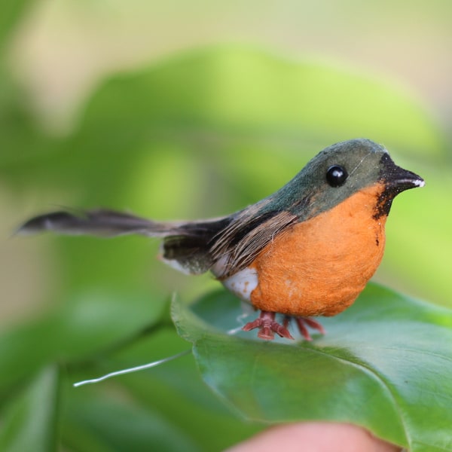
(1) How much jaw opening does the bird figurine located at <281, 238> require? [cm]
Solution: The real-world width of the bird figurine located at <281, 238> is close to 3.4 cm.
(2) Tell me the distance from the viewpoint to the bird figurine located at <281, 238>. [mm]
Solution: The depth of the bird figurine located at <281, 238> is 229 mm.
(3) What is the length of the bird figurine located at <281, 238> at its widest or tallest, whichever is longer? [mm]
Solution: The estimated length of the bird figurine located at <281, 238> is 93 mm.
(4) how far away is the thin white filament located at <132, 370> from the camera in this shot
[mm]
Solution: The thin white filament located at <132, 370> lies at roughly 224 mm from the camera.
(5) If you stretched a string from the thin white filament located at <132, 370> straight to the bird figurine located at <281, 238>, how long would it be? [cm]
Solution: Going straight from the thin white filament located at <132, 370> to the bird figurine located at <281, 238> covers 4.5 cm.
